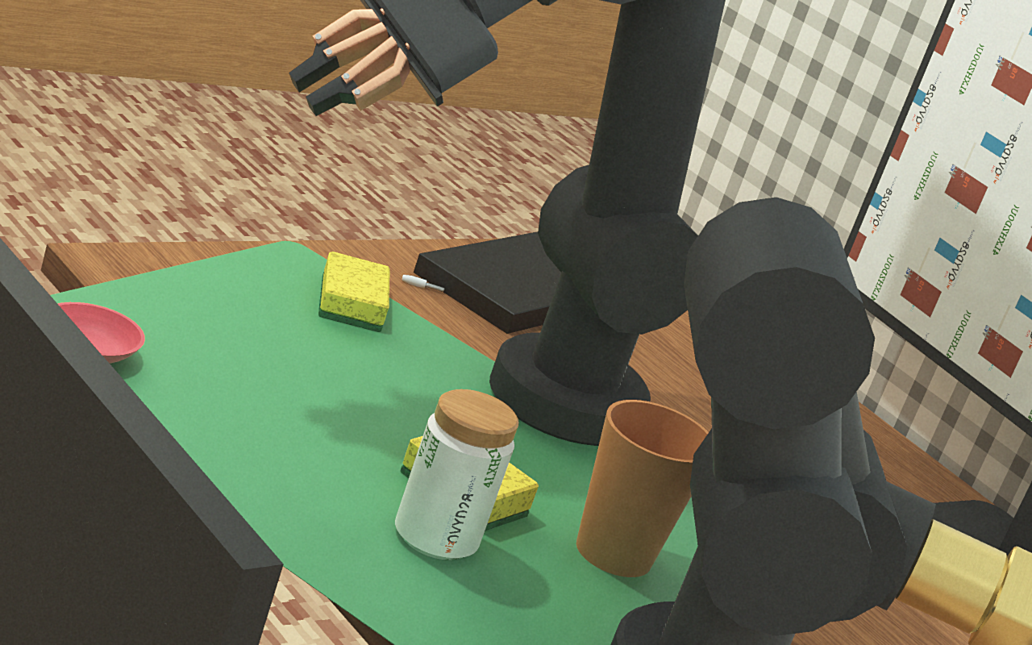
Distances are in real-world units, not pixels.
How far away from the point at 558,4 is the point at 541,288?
3.278m

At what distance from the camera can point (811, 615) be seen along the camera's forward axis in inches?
48.72

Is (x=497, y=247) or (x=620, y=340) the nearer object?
(x=620, y=340)

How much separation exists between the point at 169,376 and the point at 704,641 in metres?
0.483

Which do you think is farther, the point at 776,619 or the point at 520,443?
the point at 520,443

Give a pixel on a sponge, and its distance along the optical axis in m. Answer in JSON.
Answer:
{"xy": [355, 292], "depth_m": 1.687}

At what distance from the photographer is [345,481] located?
1450 millimetres

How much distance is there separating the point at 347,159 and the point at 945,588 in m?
3.251

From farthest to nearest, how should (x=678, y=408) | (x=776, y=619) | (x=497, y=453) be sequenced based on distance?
(x=678, y=408), (x=497, y=453), (x=776, y=619)

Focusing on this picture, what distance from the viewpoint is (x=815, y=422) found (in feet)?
3.876

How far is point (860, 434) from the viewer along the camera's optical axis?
4.209 feet

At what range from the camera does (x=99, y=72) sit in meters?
4.438

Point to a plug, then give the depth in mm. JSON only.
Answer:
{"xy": [420, 283], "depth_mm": 1801}

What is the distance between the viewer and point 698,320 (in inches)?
45.87

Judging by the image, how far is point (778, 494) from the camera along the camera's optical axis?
120.2 cm

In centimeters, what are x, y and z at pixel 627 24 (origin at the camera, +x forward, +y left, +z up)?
(150.5, -8.6, 22.8)

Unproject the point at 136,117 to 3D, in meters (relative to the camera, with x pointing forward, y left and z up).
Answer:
(4.281, 0.827, 0.447)

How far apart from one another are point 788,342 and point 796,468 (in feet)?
0.317

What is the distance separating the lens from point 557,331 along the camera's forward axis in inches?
63.85
